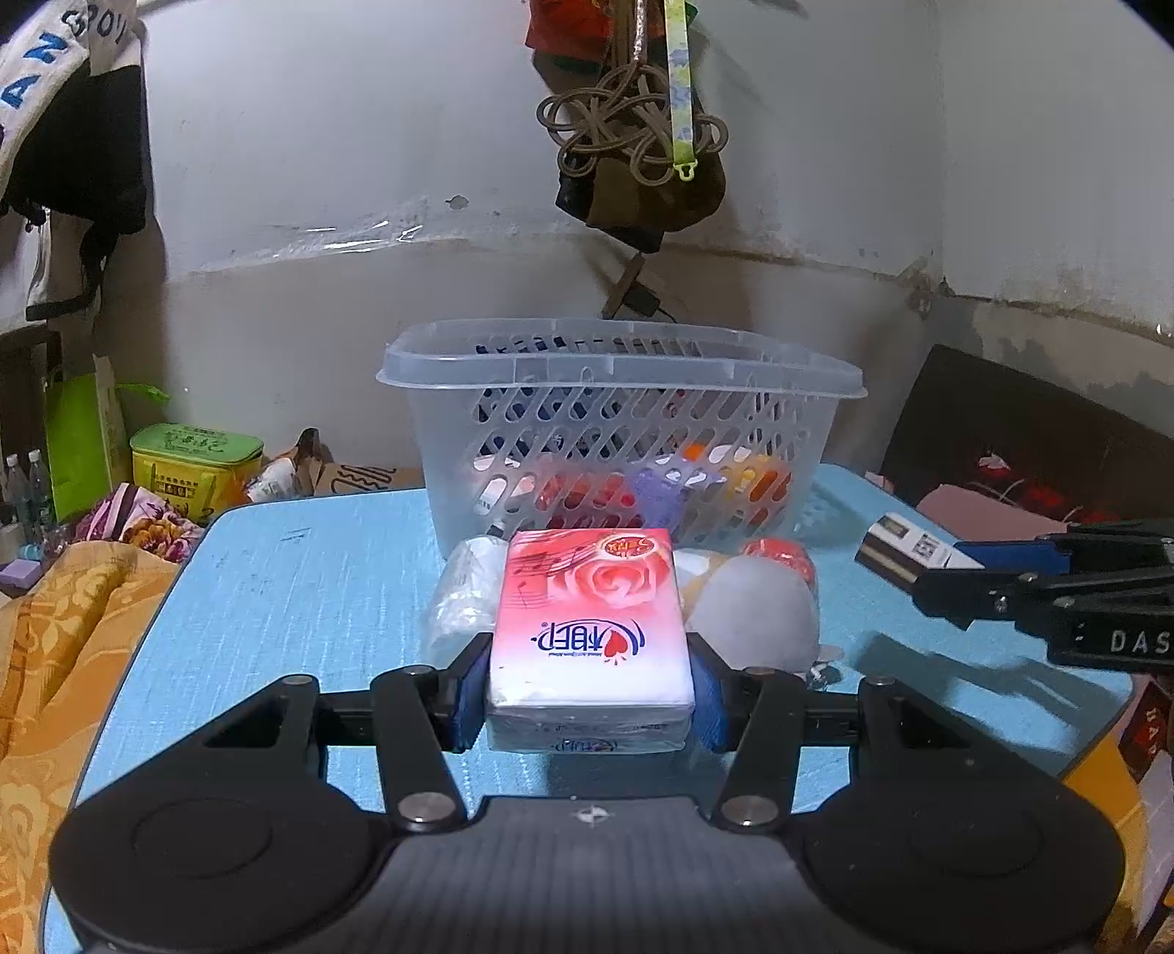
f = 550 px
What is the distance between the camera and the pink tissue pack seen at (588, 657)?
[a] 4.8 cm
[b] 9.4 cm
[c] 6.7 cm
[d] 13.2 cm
d

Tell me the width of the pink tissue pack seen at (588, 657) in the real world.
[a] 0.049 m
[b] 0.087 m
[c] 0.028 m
a

